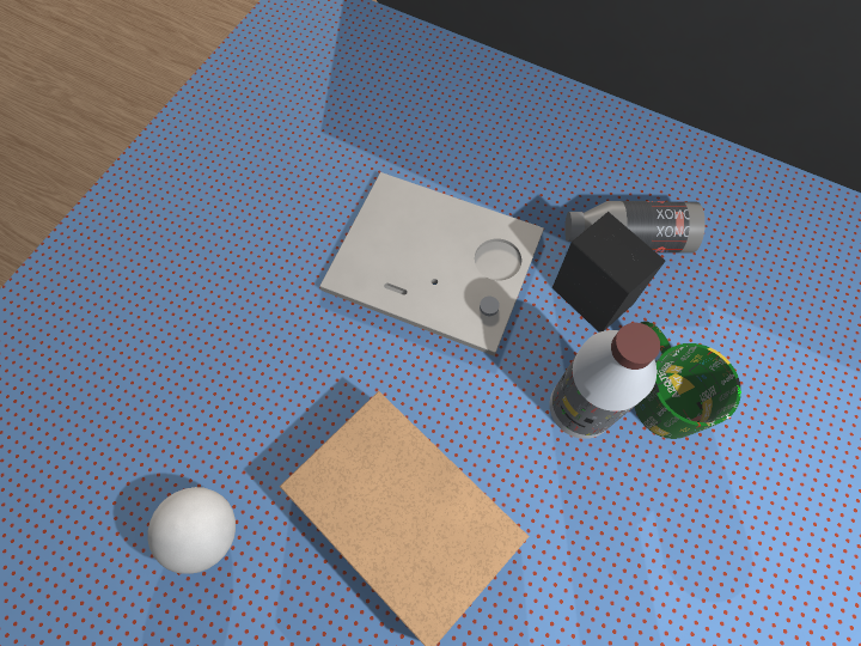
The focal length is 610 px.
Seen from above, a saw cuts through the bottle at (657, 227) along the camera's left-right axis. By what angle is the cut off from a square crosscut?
About 90°.
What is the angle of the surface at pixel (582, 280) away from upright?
About 0°.
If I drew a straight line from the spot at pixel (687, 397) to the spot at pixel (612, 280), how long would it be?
About 14.4 cm.
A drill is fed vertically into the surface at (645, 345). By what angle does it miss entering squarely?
About 0°.
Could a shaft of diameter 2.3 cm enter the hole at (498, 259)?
Yes.
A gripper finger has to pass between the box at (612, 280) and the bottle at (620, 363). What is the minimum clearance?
About 4.7 cm.
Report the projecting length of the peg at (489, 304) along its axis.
About 0.6 cm.
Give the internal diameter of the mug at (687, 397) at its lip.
About 6.7 cm.
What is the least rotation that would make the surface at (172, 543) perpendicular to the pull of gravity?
About 23°.
